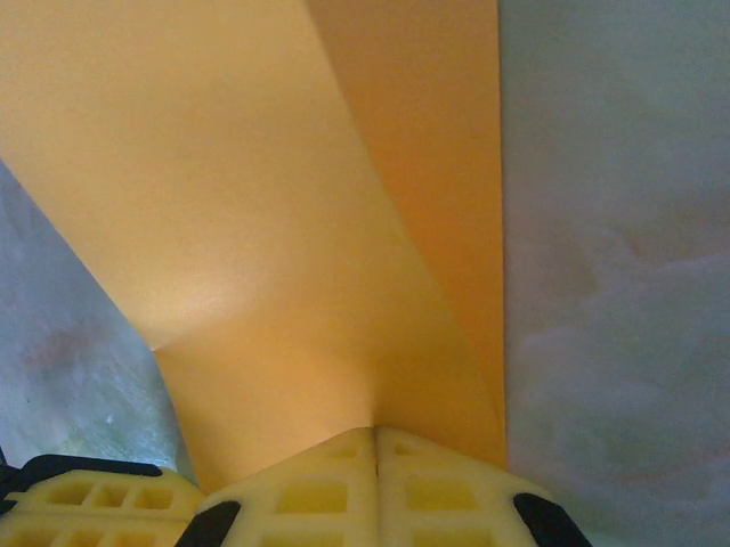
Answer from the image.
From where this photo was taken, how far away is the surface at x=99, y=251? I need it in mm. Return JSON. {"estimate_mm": 136}
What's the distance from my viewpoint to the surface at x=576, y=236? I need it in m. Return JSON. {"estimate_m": 0.064}
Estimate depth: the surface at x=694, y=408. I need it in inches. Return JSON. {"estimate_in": 2.4}
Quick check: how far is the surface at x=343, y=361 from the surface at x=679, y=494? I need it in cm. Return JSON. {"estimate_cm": 6.0}
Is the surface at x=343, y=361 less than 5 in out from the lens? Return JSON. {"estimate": true}
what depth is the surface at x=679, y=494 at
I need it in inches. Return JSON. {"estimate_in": 2.6}
